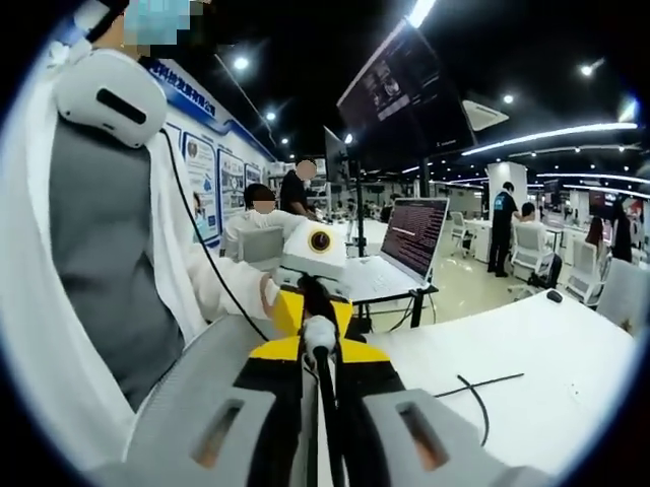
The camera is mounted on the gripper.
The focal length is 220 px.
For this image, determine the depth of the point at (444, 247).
419.5 cm
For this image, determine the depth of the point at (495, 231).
260.7 cm
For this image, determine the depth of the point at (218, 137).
238.8 cm
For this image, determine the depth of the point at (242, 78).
214.5 cm
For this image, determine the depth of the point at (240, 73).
202.2 cm
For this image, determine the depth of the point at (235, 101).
254.4 cm
